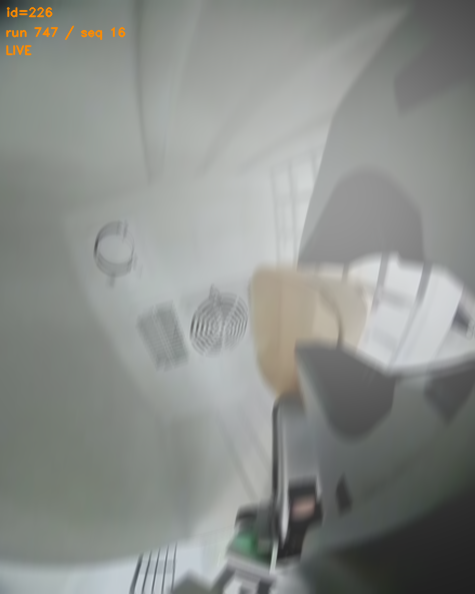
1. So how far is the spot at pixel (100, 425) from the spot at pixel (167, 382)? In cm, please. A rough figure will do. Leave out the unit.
13
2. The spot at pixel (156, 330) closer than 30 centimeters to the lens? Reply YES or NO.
YES
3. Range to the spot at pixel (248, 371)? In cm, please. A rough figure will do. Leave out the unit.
28
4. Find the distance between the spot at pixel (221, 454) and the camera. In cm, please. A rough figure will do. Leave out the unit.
19
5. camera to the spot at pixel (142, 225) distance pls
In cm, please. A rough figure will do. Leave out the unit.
14
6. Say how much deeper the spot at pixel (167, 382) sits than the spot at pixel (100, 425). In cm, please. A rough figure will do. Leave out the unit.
13
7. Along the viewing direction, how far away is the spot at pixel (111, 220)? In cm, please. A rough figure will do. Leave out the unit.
12
